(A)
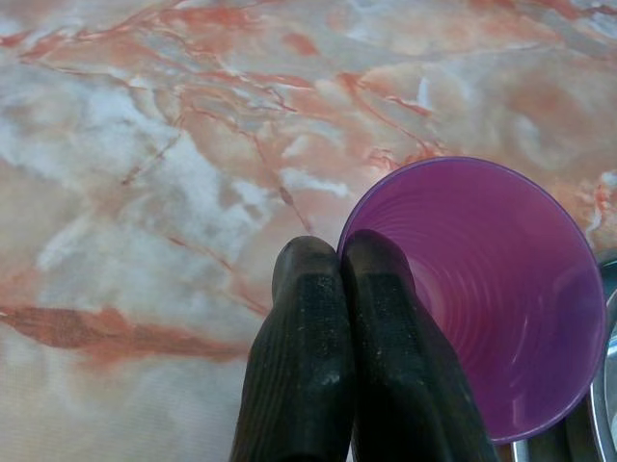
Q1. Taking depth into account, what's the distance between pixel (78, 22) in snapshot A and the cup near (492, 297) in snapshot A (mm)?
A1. 300 mm

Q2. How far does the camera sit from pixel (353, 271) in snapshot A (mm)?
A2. 73 mm

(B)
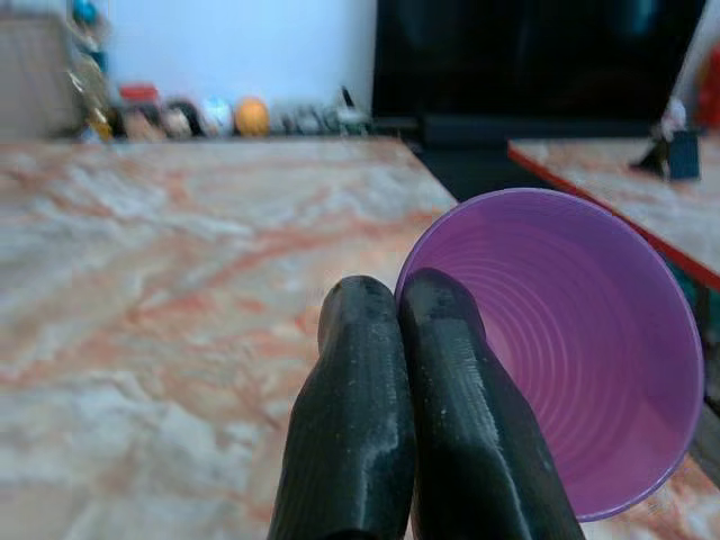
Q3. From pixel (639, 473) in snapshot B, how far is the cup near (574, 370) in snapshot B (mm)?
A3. 37 mm

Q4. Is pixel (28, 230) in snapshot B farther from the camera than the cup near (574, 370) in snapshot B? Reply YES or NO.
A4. YES

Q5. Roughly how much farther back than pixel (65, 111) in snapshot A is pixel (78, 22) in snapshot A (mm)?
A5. 37 mm

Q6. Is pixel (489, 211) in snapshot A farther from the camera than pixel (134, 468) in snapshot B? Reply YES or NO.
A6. NO

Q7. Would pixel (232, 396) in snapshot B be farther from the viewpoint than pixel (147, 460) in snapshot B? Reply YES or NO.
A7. YES

